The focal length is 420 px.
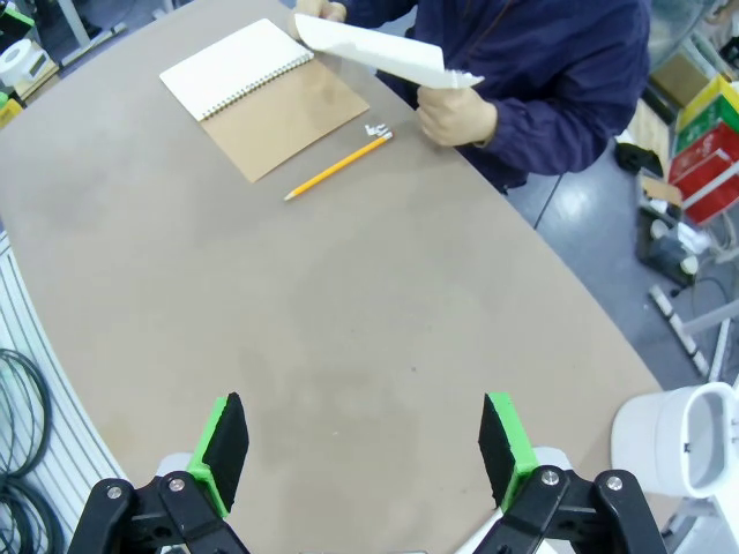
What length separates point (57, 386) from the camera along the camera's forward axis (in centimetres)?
52.8

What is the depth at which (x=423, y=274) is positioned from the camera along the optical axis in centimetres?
50.2

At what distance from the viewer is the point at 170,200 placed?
0.494 metres

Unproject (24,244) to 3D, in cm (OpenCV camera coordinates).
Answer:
(-49.4, -5.9, 45.1)

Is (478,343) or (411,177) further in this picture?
(411,177)

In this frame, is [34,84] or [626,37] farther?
[34,84]

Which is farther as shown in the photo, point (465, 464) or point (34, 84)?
point (34, 84)

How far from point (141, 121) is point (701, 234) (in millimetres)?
1895

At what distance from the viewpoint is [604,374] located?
49.0cm

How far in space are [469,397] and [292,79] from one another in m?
0.507

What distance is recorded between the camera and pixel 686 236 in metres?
1.361

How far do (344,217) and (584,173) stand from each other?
5.091ft

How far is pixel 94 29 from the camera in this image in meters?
1.675

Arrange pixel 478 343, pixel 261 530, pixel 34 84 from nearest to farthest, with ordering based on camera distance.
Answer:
pixel 261 530 → pixel 478 343 → pixel 34 84

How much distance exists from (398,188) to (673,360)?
1608 millimetres

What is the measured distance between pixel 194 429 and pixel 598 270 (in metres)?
1.577

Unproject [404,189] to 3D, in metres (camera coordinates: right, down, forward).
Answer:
(0.043, -0.124, 0.535)

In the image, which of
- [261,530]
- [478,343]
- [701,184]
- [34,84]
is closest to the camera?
[261,530]

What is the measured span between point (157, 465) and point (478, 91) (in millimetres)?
674

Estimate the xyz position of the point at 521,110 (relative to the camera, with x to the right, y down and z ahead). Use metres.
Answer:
(0.206, -0.241, 0.519)

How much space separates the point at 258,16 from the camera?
0.613 meters

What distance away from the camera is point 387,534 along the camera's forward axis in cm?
40.7

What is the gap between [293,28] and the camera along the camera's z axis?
60.6cm
